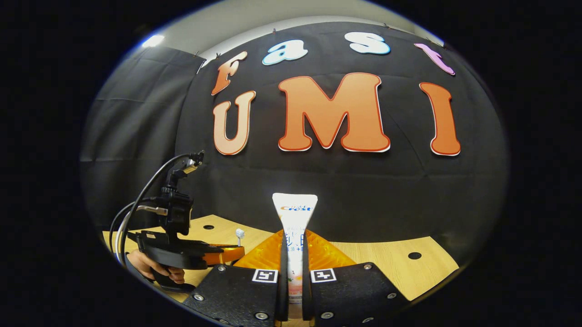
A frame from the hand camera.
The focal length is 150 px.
Between the point at (225, 170) and the toothpaste tube at (294, 217), the lens is nearest to the toothpaste tube at (294, 217).
The segment joining the point at (225, 170) and the toothpaste tube at (294, 217) has a length of 54.4 cm.
Of the pair the point at (243, 134) and the tabletop at (386, 258), the one farther out is the point at (243, 134).
The z-distance from the camera to the point at (361, 106) is 34.7 cm.
